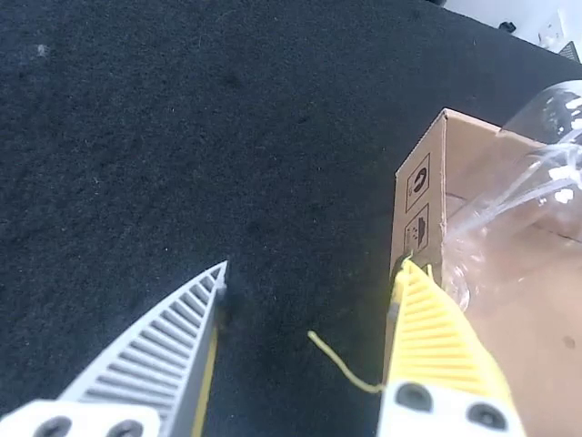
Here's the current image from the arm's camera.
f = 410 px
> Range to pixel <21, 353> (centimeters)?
15 cm
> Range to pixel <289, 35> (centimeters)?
29 cm
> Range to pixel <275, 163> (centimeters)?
23 cm
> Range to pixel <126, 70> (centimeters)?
24 cm
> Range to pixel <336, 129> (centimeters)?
25 cm
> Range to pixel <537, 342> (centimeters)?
21 cm
